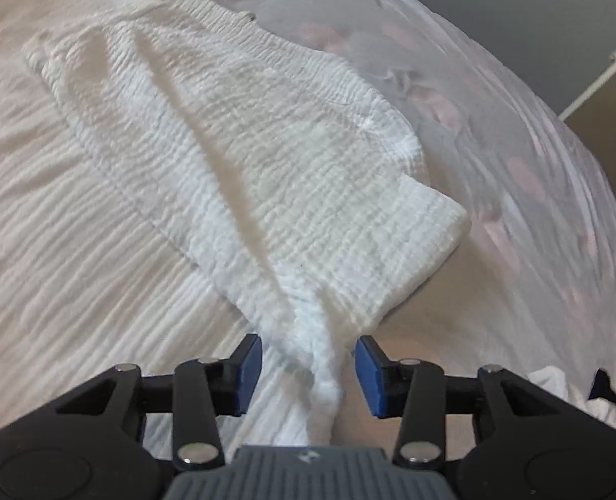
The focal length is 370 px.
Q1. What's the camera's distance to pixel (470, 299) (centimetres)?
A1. roughly 26.7 centimetres

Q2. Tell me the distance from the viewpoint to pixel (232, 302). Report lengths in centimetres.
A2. roughly 18.2 centimetres

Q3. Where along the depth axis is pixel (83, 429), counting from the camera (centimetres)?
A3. roughly 5.6 centimetres

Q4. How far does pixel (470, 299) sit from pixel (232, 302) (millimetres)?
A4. roughly 181 millimetres

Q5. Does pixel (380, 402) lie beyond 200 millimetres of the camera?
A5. no

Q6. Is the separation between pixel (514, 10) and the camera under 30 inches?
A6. no

